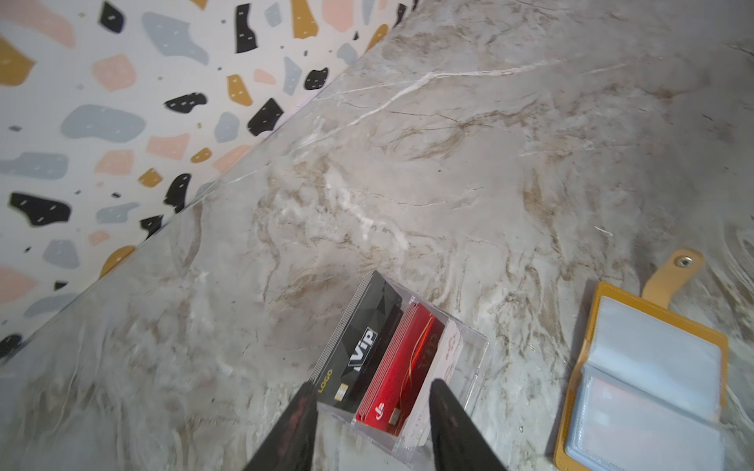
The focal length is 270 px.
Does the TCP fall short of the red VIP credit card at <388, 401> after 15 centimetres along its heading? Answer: no
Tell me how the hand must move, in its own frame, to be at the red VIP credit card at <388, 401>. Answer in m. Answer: 0.014 right; 0.092 down; 0.065 forward
